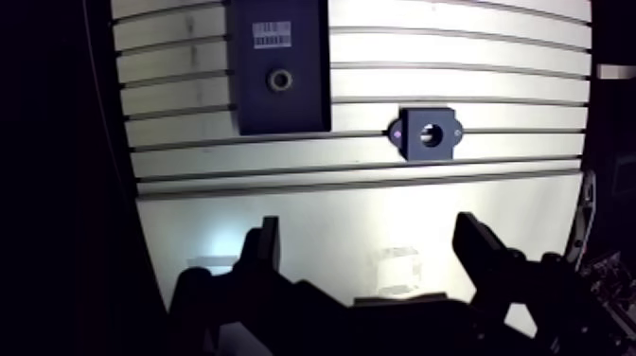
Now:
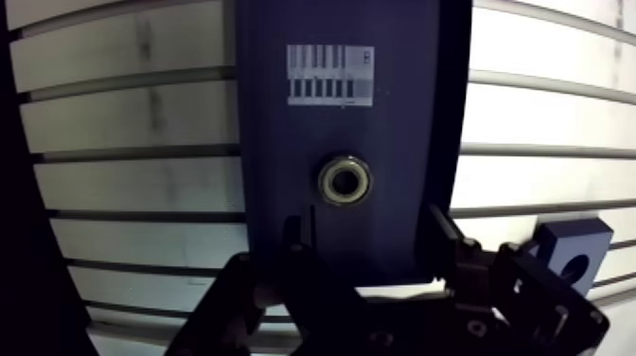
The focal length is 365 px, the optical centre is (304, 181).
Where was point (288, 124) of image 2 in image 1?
[254, 57]
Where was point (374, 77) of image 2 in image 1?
[291, 34]
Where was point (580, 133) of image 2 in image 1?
[415, 54]
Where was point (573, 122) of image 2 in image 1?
[407, 48]
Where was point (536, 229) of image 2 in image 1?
[399, 112]
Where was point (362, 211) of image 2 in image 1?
[291, 98]
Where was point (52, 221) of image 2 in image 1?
[126, 123]
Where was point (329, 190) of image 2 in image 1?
[274, 85]
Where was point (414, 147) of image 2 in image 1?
[313, 64]
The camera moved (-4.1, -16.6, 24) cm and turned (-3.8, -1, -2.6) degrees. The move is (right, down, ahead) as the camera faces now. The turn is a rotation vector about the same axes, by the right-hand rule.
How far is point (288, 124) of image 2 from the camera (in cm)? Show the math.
Match in image 1: (254, 57)
Lens distortion: too large to triangulate
Depth by eye ≈ 21.6 cm
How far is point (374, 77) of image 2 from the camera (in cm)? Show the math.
Match in image 1: (291, 34)
Lens distortion: too large to triangulate
Depth by eye ≈ 20.4 cm
